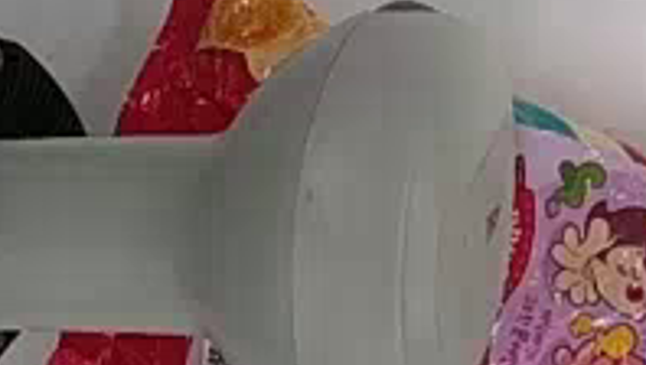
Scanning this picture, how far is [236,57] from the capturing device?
0.193 metres

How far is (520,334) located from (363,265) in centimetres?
8.5

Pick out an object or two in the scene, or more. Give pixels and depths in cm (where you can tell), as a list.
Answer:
- pale grey scanner (367, 223)
- pink bag (608, 321): 17.7 cm

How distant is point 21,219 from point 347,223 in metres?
0.050

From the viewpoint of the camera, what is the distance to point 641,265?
0.585 ft

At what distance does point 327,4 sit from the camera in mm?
223

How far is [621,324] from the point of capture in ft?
0.582

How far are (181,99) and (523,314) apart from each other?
10.7 centimetres

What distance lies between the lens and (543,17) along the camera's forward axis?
0.233 meters

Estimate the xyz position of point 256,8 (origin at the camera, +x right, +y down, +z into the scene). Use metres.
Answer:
(-0.018, -0.047, 0.192)

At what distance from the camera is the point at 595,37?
237 millimetres

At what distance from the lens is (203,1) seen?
0.193m

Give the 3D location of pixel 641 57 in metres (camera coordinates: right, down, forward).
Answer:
(0.106, -0.042, 0.241)

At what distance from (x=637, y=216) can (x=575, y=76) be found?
7.2 centimetres

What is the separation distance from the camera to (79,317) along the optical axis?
0.369 feet
